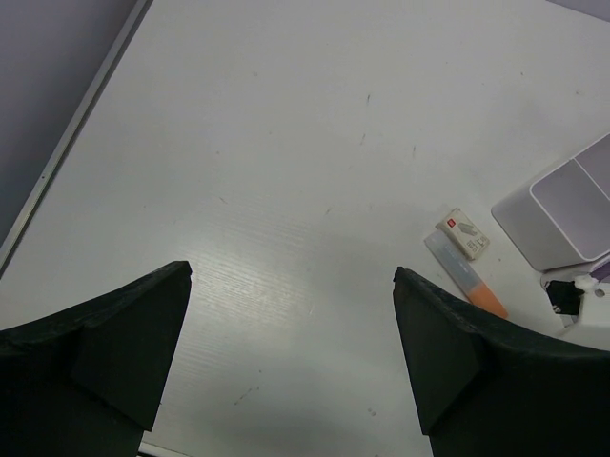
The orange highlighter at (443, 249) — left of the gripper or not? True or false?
False
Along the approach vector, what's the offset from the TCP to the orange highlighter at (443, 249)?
Around 0.164 m
